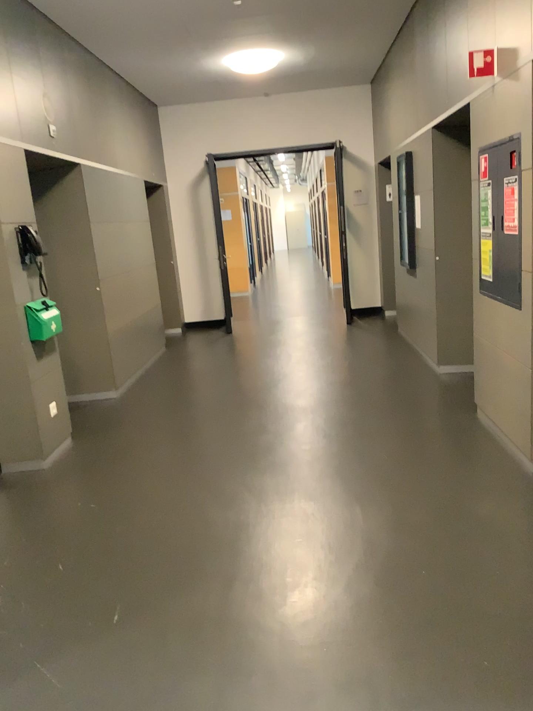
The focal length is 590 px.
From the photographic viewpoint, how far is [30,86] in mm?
3928

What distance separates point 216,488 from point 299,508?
0.56m

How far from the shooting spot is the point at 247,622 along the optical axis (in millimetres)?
2219

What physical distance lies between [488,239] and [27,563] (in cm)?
311

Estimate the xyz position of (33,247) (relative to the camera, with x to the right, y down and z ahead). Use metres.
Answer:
(-1.56, -0.71, 3.92)

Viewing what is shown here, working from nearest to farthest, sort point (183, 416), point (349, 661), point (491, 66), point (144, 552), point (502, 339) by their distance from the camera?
1. point (349, 661)
2. point (144, 552)
3. point (491, 66)
4. point (502, 339)
5. point (183, 416)

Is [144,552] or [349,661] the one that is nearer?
[349,661]

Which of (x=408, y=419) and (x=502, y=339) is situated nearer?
(x=502, y=339)

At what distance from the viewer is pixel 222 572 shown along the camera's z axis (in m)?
2.56

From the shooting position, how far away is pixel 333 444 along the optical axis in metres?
3.87

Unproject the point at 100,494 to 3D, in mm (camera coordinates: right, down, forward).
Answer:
(-978, 822, 3438)

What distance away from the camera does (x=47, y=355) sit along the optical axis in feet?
13.2

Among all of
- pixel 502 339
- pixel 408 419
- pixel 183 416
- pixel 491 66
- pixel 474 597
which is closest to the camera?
pixel 474 597

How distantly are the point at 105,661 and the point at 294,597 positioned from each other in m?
0.73

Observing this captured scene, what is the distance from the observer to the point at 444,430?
3.92 m

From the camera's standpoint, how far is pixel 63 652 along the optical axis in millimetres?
2145

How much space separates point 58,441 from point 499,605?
3.09 metres

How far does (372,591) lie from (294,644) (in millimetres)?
413

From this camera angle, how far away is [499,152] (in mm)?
3254

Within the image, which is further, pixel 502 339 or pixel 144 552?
pixel 502 339

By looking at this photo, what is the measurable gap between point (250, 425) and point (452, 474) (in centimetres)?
161

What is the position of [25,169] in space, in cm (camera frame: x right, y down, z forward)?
(-160, -121, 389)

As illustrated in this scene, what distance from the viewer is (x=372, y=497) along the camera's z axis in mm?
3098
